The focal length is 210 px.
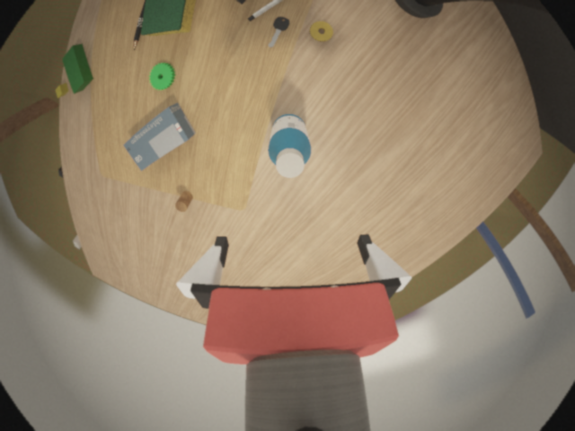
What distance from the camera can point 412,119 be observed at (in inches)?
11.34

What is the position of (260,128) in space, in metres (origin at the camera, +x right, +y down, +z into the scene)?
(-0.044, -0.140, 0.310)

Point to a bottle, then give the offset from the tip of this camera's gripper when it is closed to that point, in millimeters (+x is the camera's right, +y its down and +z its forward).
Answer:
(289, 145), offset (-2, -95, 75)

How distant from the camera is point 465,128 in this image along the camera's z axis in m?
0.281

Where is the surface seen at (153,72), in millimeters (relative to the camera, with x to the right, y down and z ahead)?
(-211, -226, 220)

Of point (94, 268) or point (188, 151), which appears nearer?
point (188, 151)

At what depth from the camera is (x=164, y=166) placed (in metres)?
0.348

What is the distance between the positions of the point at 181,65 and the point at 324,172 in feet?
1.017

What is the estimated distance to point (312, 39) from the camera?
21.6 cm

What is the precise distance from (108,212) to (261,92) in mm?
523

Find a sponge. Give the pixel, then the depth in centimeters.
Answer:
(169, 21), 15.3 centimeters

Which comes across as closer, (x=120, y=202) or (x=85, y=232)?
(x=120, y=202)

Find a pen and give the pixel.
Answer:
[263, 9]

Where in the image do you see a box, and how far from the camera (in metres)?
(159, 136), 0.276 metres

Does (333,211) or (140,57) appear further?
(333,211)

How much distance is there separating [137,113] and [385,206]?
53.7 cm

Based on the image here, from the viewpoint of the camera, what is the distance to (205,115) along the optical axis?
29.0 cm

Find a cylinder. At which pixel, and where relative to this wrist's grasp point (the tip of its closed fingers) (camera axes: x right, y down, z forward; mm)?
[183,201], offset (-207, -45, 221)

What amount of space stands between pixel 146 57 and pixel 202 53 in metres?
0.104

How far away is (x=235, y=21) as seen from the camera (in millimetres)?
192

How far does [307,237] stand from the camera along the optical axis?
1.578 feet

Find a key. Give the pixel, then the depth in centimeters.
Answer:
(278, 28), 20.1 centimeters

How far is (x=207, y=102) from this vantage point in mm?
276
